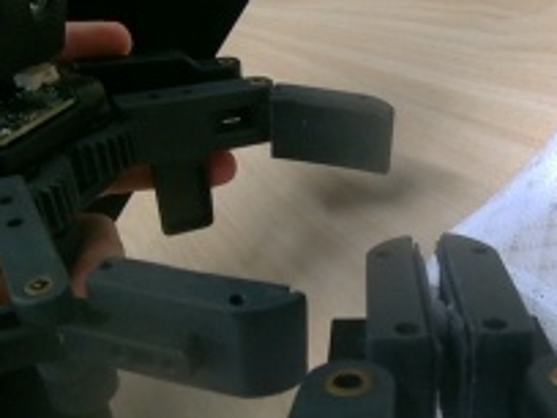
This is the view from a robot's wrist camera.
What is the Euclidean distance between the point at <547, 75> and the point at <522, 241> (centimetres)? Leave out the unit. 5.6
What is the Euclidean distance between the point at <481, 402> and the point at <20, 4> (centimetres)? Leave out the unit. 13.8
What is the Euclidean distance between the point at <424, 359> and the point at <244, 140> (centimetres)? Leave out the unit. 13.4
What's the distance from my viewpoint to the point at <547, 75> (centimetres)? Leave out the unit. 17.2
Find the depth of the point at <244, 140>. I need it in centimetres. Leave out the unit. 19.7
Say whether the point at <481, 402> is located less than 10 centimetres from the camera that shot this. Yep
